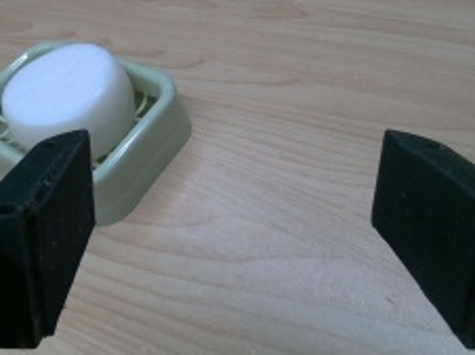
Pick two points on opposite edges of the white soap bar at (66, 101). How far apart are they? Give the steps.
Physical size ≈ 6.6 cm
Edge pixels: (3, 101), (133, 101)
Apparent size = 133 − 3 = 130 px
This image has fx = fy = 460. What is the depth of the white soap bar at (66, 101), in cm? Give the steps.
Depth = focal length × physical size / apparent size = 460 × 6.6 / 130 = 23.4 cm
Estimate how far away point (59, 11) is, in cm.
38.2
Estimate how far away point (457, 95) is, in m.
0.238
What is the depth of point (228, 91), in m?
0.277
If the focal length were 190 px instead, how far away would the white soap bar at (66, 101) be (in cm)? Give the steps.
Depth = focal length × physical size / apparent size = 190 × 6.6 / 130 = 9.6 cm
